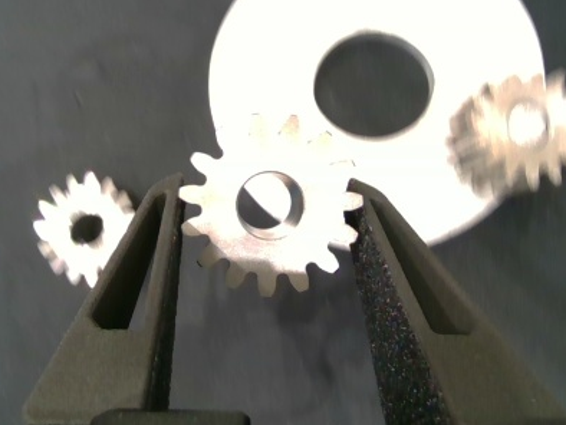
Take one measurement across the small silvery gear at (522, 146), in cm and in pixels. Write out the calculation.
Actual size ≈ 4.1 cm
Endpoints: (513, 76), (529, 189)
Size in the image = √((529 - 513)² + (189 - 76)²) = 114 px
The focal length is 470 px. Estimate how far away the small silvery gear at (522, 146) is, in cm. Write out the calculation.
Distance = focal length · actual size / size in the image = 470 · 4.1 / 114 = 16.9 cm
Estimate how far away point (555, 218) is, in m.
0.196
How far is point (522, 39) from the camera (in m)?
0.197
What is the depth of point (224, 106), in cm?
20.4
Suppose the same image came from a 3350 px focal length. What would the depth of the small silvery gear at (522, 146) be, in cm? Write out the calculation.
Distance = focal length · actual size / size in the image = 3350 · 4.1 / 114 = 120.5 cm
